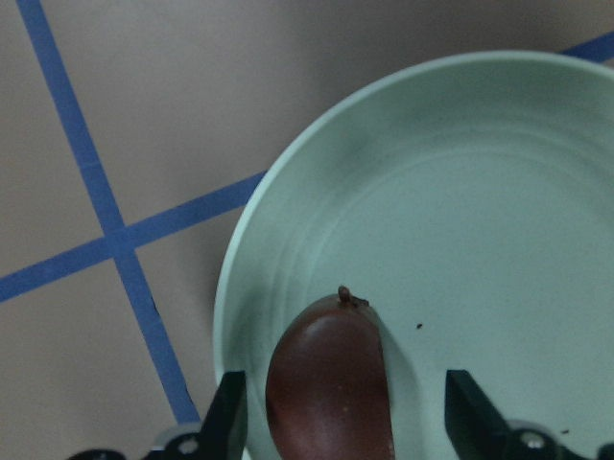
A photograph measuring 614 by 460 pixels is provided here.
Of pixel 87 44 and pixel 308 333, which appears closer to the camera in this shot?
pixel 308 333

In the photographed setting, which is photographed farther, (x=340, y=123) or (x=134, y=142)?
(x=134, y=142)

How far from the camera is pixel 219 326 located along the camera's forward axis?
0.158 m

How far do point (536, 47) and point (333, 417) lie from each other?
15.8 centimetres

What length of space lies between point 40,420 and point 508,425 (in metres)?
0.185

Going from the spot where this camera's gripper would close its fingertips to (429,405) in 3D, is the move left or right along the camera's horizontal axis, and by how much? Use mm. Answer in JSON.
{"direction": "right", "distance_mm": 35}

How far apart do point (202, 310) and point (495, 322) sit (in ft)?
0.385

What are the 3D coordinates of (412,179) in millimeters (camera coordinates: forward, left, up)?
(173, -39, 19)

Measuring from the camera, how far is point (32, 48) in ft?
0.608

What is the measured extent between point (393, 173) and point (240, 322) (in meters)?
0.081

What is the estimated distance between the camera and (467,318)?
17.4 centimetres

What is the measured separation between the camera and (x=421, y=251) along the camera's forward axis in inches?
6.85

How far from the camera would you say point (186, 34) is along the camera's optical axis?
0.181 meters

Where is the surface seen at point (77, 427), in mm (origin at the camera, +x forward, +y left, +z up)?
(188, 99, -85)

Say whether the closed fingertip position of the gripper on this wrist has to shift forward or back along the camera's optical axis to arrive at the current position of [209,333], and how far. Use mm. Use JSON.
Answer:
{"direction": "forward", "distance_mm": 23}

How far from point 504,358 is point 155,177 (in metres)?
0.158

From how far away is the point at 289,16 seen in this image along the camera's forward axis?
0.179 m

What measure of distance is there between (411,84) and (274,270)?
0.274ft

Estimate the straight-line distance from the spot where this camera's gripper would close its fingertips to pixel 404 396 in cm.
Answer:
3.1

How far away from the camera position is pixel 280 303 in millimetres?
173

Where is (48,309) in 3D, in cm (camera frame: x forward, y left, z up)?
(18.7, 11.1, -3.4)

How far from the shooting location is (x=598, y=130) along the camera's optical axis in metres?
0.161

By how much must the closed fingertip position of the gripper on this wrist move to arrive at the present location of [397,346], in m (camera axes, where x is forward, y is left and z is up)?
(0.015, -0.022, 0.012)

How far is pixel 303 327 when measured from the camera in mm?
149
